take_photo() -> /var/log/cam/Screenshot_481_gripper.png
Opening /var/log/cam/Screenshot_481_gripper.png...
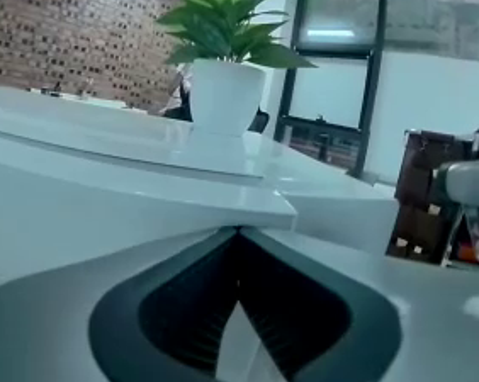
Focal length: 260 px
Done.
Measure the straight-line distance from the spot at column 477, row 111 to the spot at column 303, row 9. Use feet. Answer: 6.9 ft
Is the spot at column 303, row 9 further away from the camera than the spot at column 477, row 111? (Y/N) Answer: Y
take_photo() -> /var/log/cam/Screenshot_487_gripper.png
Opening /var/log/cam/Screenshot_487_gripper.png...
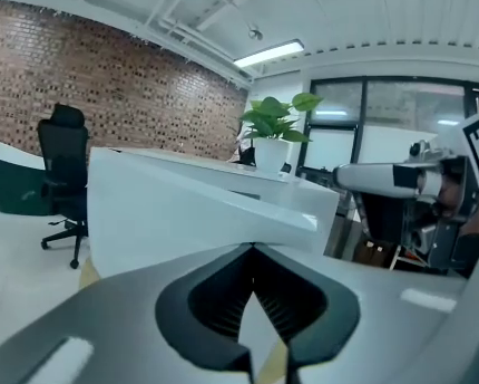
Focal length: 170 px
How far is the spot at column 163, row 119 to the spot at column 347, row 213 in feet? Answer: 8.9 ft
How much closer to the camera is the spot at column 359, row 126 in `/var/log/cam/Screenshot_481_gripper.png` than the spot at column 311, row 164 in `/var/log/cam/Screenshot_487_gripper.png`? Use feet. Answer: 1.3 ft
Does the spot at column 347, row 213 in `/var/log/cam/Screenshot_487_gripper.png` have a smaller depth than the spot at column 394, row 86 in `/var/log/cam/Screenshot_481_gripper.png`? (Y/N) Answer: Y
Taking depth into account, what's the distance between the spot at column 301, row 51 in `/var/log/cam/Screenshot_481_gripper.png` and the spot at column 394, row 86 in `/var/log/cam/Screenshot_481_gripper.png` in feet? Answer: 3.5 ft
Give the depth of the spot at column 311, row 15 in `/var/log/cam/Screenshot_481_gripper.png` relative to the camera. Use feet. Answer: 7.6 ft
